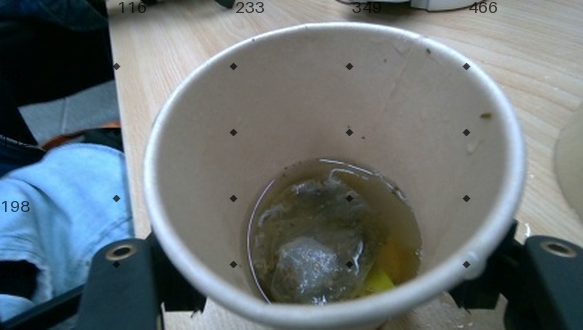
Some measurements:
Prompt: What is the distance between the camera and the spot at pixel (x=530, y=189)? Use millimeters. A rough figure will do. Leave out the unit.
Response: 132

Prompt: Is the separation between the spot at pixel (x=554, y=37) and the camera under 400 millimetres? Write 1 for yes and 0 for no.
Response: 1

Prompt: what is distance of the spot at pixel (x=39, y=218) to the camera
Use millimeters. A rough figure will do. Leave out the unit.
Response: 209

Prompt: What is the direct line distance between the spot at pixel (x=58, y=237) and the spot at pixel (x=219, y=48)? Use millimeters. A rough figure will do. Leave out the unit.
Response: 195

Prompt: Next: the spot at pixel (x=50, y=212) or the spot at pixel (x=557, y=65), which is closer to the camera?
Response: spot at pixel (x=557, y=65)

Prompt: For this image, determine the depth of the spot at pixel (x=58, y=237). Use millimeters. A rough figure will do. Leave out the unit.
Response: 207

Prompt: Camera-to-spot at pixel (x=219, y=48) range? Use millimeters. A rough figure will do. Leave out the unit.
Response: 272

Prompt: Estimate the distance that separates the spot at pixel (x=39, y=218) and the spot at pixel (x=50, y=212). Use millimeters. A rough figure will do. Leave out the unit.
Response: 16

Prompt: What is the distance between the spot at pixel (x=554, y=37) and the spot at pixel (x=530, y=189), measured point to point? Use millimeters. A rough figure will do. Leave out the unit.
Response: 140

